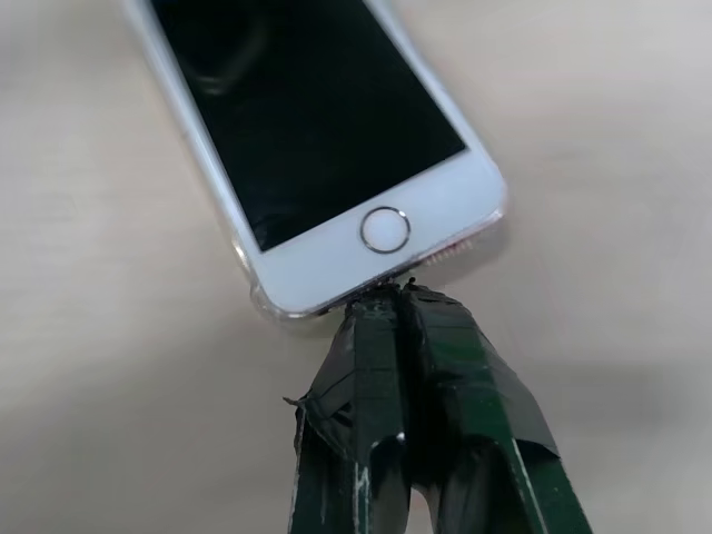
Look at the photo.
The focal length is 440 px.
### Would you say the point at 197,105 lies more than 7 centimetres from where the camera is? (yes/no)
yes

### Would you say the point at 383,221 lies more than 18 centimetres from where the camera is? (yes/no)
no

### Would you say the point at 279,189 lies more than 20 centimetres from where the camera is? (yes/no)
no

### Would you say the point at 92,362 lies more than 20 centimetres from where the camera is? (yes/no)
no

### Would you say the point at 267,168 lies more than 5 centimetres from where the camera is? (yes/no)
yes

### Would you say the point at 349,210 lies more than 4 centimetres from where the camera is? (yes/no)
yes

